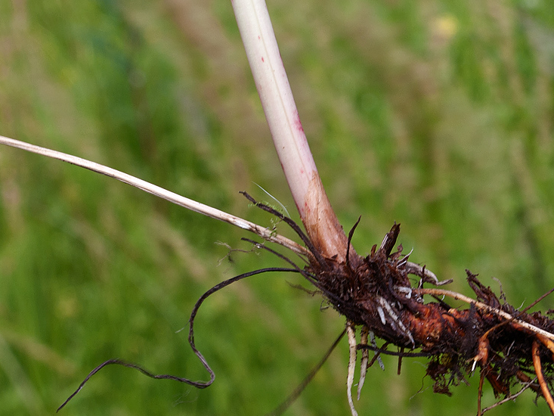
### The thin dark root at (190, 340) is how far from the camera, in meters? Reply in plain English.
Maybe 0.138 m.

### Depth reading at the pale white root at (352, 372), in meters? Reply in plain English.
Maybe 0.149 m.

